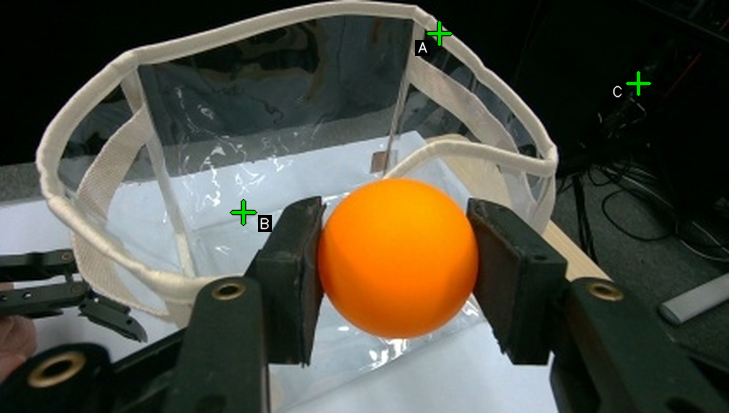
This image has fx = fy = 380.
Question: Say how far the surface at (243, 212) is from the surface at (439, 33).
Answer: About 10.4 inches

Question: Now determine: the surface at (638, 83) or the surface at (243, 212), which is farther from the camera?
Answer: The surface at (638, 83)

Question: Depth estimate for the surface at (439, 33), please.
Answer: About 11.3 inches

